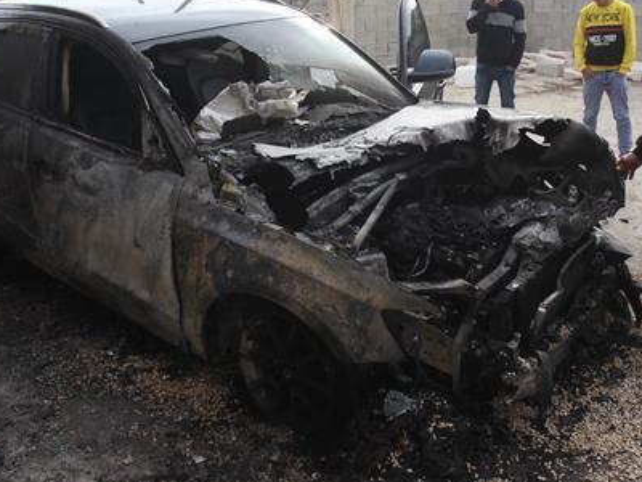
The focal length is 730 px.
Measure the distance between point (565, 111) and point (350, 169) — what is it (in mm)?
7374

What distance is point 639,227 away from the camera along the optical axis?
5.38m

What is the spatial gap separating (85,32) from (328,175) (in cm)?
144

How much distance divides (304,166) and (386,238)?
448 mm

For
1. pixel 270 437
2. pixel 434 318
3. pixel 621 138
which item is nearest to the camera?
pixel 434 318

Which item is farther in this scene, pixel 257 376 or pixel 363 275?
pixel 257 376

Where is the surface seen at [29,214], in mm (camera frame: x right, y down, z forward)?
(-1462, -139, 3783)

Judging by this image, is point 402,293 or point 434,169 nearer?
point 402,293

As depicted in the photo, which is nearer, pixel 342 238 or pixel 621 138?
pixel 342 238

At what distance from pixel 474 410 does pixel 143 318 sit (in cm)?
154

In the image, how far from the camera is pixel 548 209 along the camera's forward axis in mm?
3160

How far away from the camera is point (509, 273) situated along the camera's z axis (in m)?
2.79

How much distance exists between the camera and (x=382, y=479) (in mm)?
2855

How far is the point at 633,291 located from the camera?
12.0ft

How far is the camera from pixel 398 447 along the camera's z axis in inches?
118

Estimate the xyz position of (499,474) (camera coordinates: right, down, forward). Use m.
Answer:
(0.71, 0.91, 2.85)

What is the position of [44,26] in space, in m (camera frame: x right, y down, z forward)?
(-1.40, -1.09, 3.77)

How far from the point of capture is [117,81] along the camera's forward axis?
3398 millimetres

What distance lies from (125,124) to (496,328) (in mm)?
1869

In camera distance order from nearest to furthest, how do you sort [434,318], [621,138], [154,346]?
[434,318] < [154,346] < [621,138]

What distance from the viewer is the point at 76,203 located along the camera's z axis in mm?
3493

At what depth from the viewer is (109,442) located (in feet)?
10.4

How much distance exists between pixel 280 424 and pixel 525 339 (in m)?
1.12
